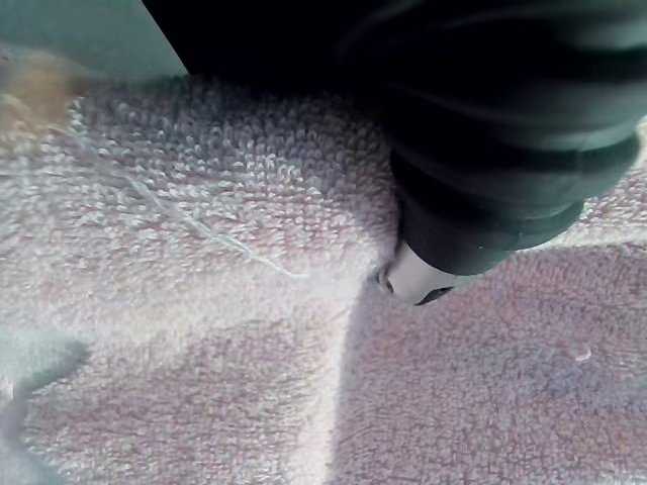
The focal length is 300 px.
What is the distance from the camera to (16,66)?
69 millimetres

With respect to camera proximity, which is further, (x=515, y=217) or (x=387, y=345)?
(x=387, y=345)

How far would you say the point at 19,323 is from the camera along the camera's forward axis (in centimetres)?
9.2

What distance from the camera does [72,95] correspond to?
0.07m

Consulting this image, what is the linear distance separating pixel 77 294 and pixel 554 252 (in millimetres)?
162

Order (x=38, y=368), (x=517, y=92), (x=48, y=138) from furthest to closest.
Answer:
(x=38, y=368) → (x=48, y=138) → (x=517, y=92)

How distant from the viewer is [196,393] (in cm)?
10.5

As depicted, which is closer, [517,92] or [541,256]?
[517,92]

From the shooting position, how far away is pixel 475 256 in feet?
0.23

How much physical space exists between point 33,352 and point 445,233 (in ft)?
0.44

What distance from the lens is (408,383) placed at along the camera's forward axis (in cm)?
11.8

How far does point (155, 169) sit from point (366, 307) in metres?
0.08

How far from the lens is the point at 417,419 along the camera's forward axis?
116 millimetres

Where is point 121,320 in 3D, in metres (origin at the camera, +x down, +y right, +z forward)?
(0.021, -0.064, 0.094)

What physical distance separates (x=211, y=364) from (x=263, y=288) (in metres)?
0.04

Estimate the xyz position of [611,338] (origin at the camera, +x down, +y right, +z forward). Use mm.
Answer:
(33, 106, 116)

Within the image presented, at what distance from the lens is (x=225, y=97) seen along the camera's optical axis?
0.07 m
